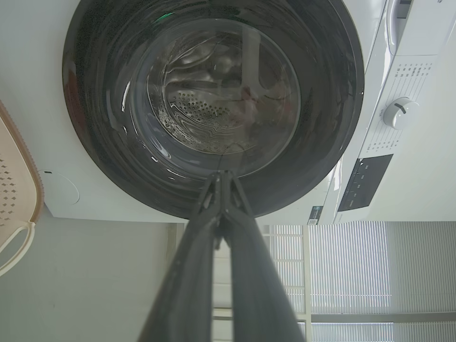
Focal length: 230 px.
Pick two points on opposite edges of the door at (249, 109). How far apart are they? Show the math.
Real size ≈ 49.5 cm
Opposite edges: (67, 109), (360, 109)
Size in the image = 360 − 67 = 293 px
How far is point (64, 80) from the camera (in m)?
0.373
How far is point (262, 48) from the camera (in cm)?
39.1
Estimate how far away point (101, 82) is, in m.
0.382
